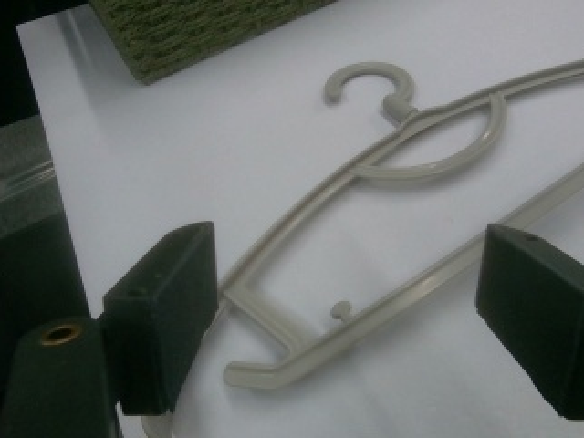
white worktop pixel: (227, 128)
